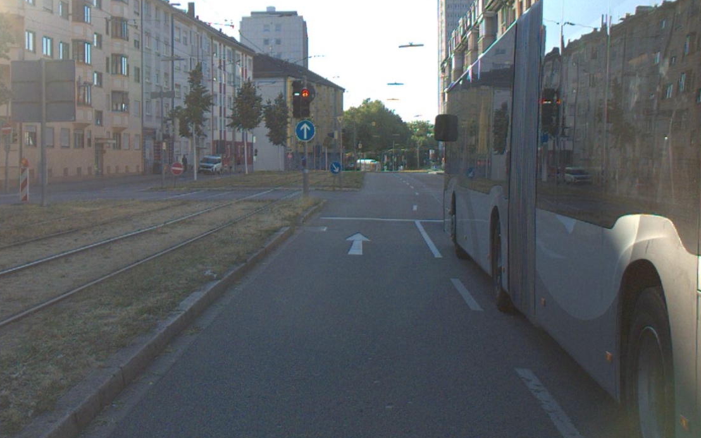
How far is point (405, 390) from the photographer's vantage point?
22.8 ft

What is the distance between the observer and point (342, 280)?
1292cm

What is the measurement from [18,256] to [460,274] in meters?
6.88

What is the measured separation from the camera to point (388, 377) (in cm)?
731

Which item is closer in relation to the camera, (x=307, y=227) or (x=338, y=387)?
(x=338, y=387)

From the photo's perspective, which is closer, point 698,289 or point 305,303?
point 698,289

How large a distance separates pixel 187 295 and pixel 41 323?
1624 millimetres

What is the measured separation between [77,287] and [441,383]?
6.01 metres

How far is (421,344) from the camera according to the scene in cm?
864

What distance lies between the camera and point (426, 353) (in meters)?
8.26

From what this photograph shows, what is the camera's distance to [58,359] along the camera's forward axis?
699cm

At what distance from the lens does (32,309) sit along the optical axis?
32.5 feet

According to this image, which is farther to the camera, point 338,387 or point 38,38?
point 38,38

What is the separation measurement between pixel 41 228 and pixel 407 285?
469 inches

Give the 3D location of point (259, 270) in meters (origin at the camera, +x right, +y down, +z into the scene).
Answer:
(-1.21, 0.66, 13.66)

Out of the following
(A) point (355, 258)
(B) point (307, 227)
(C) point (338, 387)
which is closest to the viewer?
(C) point (338, 387)

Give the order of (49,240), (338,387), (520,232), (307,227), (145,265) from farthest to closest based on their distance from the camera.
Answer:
(307,227) > (49,240) > (145,265) > (520,232) > (338,387)

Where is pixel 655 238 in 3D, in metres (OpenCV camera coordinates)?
(1.40, 0.08, 4.86)

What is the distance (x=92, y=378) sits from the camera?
647 cm

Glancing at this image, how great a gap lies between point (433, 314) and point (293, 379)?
3365mm

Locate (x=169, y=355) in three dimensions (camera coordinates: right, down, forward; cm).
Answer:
(-139, 100, 779)

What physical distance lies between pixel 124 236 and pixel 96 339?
11742 mm

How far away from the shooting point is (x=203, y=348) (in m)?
8.17
